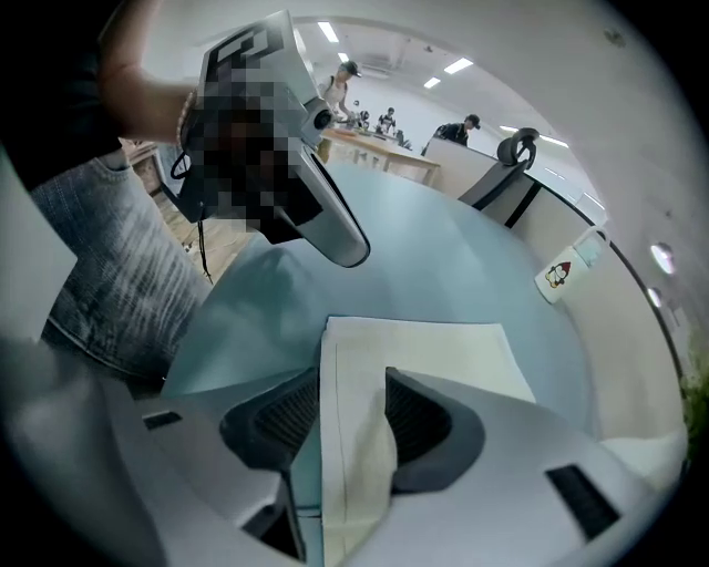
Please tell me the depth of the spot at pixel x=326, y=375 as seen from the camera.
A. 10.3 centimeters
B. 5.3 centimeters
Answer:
A. 10.3 centimeters
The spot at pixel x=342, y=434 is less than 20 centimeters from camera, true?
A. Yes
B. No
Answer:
A. Yes
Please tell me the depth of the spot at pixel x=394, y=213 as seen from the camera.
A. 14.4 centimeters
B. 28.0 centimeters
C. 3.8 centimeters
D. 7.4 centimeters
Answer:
B. 28.0 centimeters
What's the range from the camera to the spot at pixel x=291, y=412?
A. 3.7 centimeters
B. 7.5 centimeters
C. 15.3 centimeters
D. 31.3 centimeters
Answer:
B. 7.5 centimeters
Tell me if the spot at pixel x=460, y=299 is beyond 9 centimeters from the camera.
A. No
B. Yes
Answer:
B. Yes
